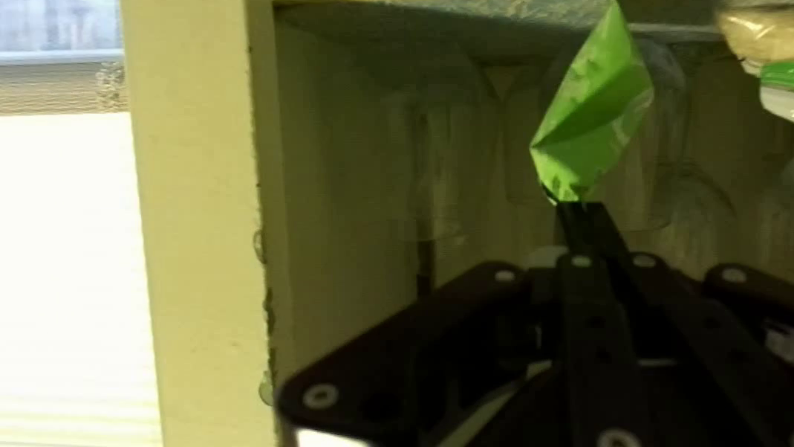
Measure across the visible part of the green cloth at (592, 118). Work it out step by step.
Real size ≈ 5.4 cm
Edges: (551, 200), (633, 38)
Size in pixels = √((633 - 551)² + (200 - 38)²) = 182 px
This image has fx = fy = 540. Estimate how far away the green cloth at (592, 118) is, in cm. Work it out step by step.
Depth = focal length × real size / size in pixels = 540 × 5.4 / 182 = 16.0 cm
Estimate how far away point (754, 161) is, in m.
0.448
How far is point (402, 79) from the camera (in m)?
0.325
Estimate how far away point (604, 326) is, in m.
0.096
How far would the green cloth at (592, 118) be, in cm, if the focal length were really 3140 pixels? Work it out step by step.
Depth = focal length × real size / size in pixels = 3140 × 5.4 / 182 = 93.2 cm
